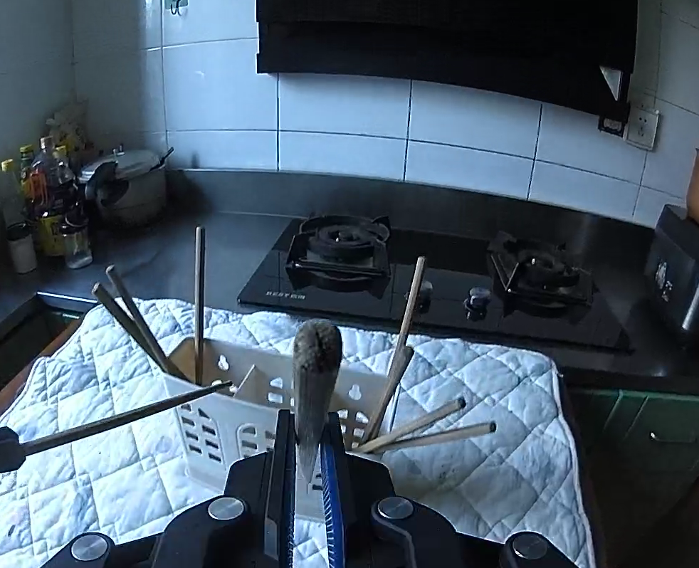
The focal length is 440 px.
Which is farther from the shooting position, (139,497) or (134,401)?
(134,401)

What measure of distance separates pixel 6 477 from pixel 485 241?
109.8 cm

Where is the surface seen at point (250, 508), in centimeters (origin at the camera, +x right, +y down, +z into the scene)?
(-1.9, 4.4, 7.6)

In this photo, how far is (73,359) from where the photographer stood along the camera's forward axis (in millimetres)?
532

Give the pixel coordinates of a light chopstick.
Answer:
(316, 379)

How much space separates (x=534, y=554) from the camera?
0.209ft

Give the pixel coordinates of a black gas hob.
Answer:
(432, 280)

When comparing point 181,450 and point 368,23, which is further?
point 368,23

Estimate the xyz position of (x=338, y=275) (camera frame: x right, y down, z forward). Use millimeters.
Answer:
(-22, -18, 868)

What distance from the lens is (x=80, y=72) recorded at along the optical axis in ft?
3.429

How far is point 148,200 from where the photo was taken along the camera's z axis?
3.386ft

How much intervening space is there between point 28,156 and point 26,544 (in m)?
0.926

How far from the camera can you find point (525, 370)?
0.598m

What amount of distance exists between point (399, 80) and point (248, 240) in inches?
21.27

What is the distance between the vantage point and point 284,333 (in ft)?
2.102

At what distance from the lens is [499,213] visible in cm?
108.3

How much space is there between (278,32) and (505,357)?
0.860 m

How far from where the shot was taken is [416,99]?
100.9 centimetres

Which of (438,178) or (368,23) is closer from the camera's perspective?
(368,23)
